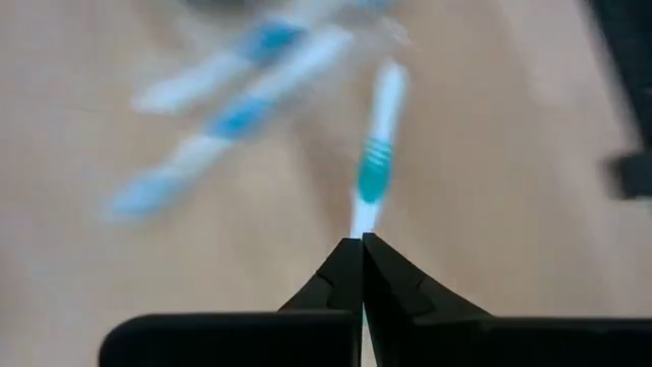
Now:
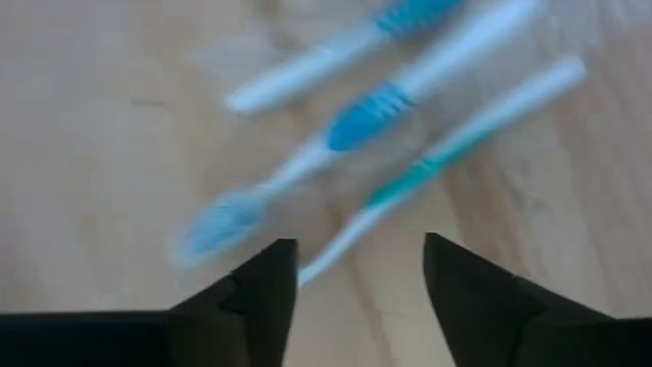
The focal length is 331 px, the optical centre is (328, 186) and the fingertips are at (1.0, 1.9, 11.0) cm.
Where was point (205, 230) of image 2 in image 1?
[133, 197]
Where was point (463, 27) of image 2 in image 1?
[299, 50]
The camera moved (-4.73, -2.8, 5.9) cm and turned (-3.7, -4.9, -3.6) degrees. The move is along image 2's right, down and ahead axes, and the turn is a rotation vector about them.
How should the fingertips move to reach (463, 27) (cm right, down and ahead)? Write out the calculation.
Match in image 1: (299, 50)
Lens distortion: small
Corrected for the turn = (299, 50) rotated by (3.7, 4.9, 3.6) degrees = (336, 24)
Disparity in x = 336 - 463 = -127 px
Pixels from centre = 336 - 328 = 8 px
Depth = (focal length * move right - pixels from centre * move ahead) / disparity = (331 * (-4.73) - 8 * 5.9) / (-127) = (-1565.63 - 47.2) / (-127) = -1612.83 / (-127) = 12.7 cm
Right of the camera = (x - centre x) * depth / focal length = (463 - 328) * 12.7 / 331 = 5.2 cm
Down from the camera = (y - centre y) * depth / focal length = (27 - 186) * 12.7 / 331 = -6.1 cm
Offset = (right, down, depth) - fingertips = (5.2, -6.1, 12.7) - (1.0, 1.9, 11.0) = (4.2, -8.0, 1.7) cm
Between the fingers? no
